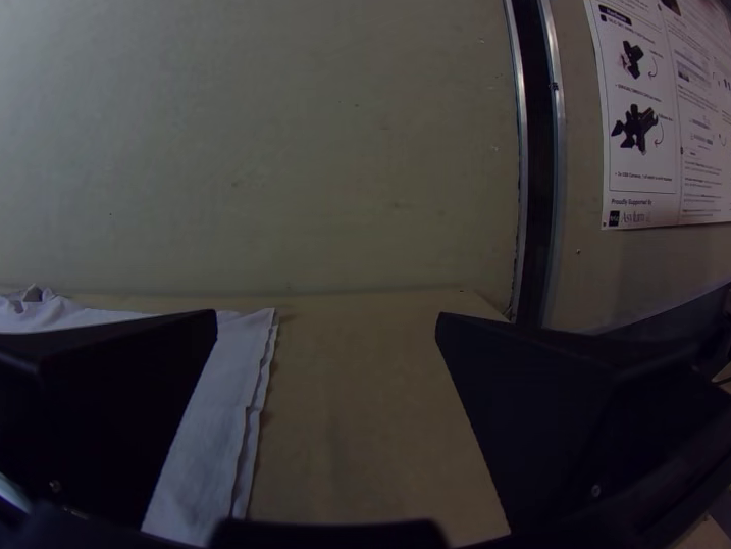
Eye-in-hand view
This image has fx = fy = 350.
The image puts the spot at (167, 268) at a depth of 53.9cm.
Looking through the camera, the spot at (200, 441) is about 23.6cm away.
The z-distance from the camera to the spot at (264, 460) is 23.0cm.
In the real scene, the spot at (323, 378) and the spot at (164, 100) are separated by 49.9cm, point to point.
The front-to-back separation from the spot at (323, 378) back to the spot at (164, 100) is 11.6cm.
